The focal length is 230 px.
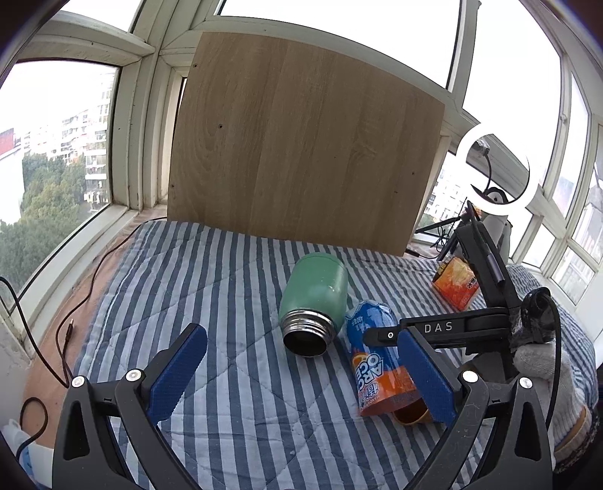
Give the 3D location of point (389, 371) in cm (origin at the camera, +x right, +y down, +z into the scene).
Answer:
(7.7, 10.2, 17.6)

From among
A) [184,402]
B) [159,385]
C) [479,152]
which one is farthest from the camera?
[479,152]

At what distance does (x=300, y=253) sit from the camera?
406 mm

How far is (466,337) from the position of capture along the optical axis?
0.124m

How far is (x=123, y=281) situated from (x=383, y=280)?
0.418 meters

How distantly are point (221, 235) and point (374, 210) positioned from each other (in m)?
0.316

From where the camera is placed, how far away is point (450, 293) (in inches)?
15.15

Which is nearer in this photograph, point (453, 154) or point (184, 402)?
point (184, 402)

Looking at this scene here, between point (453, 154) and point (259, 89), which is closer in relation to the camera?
point (259, 89)

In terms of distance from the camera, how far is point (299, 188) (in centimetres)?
42.8

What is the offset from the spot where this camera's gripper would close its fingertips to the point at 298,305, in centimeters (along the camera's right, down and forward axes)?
(-0.4, 1.5, 9.7)

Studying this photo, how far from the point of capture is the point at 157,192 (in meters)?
0.463

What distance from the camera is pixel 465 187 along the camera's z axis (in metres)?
0.490

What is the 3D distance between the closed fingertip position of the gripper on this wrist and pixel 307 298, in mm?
103

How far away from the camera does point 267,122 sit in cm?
36.2

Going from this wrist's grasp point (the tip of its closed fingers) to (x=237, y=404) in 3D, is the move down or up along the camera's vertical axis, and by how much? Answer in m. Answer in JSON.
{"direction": "down", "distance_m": 0.098}

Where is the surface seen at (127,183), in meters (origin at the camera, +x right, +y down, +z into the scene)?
(-0.380, -0.158, 0.379)

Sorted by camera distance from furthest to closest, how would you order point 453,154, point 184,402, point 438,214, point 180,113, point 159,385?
point 438,214, point 453,154, point 180,113, point 184,402, point 159,385

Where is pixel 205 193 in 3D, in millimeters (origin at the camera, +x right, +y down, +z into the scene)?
(-183, -117, 400)

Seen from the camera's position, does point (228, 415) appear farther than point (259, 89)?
No

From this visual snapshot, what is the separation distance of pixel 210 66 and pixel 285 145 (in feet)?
0.721

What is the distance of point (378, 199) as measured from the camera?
0.466 meters

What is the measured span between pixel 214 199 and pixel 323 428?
0.402m

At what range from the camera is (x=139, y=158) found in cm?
37.0

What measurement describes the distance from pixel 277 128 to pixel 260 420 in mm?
426

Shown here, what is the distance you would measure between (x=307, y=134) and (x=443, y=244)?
481mm

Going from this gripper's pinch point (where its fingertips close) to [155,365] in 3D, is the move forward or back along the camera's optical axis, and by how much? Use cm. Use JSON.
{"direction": "back", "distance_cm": 6.2}
